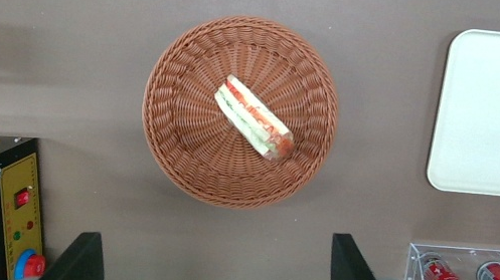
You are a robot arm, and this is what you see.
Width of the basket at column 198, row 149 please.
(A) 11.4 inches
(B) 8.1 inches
A
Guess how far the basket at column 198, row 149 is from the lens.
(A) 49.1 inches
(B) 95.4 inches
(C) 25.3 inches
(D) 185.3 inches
C
